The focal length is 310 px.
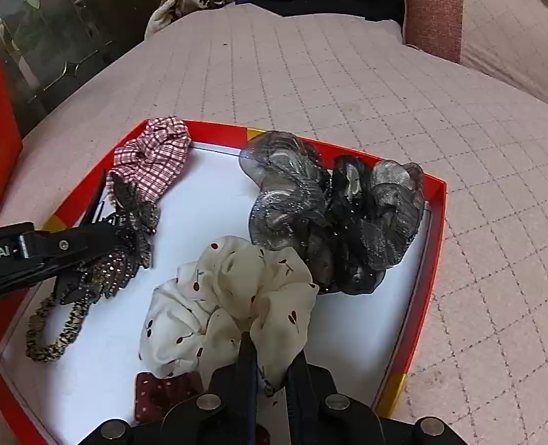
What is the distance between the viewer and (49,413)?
131 millimetres

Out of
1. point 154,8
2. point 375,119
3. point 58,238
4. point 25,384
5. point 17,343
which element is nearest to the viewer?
point 58,238

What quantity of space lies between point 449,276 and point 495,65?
0.391 m

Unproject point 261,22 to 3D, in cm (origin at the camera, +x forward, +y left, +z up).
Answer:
(46.2, 1.9, 35.5)

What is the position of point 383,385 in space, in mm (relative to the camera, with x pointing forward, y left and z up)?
(127, -53, -76)

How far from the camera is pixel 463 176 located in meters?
0.212

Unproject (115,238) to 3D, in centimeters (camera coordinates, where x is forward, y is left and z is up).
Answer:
(16.3, 9.2, -0.8)

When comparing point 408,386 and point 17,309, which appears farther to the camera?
point 17,309

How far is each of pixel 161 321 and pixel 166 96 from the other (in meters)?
0.320

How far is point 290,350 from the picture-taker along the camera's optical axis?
0.096 metres

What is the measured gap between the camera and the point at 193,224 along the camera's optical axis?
0.207 meters

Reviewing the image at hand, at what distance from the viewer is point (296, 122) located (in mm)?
275

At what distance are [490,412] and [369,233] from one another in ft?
0.398

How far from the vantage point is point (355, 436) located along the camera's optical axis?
0.057m

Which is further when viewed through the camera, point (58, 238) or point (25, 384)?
point (25, 384)

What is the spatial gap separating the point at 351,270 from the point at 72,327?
0.577ft

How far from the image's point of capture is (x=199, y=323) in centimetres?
12.9

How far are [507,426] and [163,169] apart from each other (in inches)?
11.06

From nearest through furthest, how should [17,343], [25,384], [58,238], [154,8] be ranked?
1. [58,238]
2. [25,384]
3. [17,343]
4. [154,8]

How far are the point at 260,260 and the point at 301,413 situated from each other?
0.079 meters

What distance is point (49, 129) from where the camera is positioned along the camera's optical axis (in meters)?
0.411

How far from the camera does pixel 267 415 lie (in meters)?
0.126

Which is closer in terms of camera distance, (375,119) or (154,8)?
(375,119)
